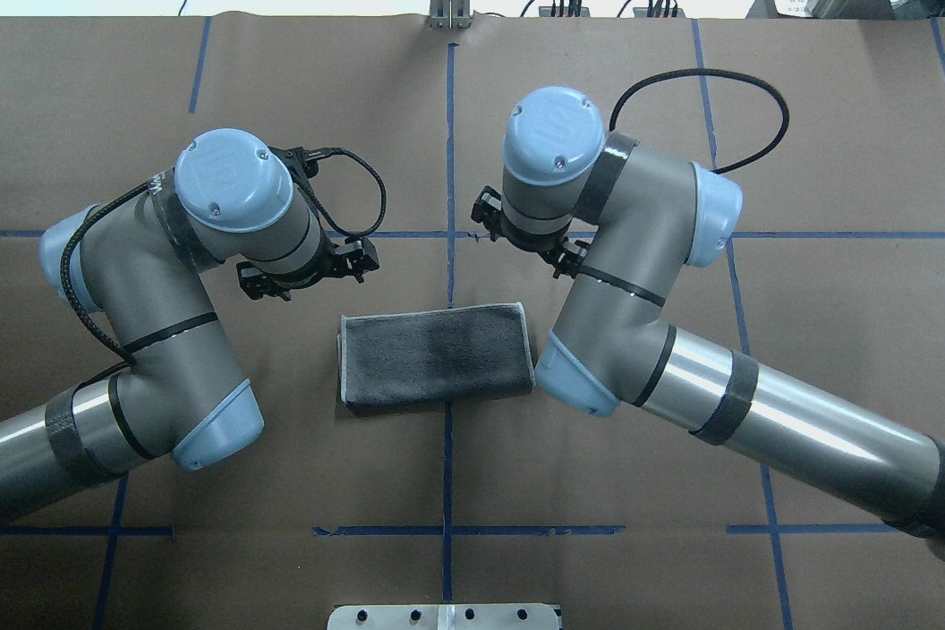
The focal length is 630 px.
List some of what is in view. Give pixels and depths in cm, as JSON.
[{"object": "silver metal cylinder", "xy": [824, 3], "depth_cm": 107.9}, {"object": "aluminium frame post", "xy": [449, 7], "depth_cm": 99.0}]
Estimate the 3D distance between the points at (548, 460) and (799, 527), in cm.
31.3
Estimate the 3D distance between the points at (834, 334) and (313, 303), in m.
0.711
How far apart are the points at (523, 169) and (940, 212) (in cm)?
77.3
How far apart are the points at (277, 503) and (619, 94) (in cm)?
77.6
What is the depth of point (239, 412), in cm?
49.7
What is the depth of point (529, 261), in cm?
88.8
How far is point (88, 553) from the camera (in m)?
0.741
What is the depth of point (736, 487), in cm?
77.6
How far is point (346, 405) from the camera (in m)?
0.806
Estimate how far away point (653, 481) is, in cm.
78.2
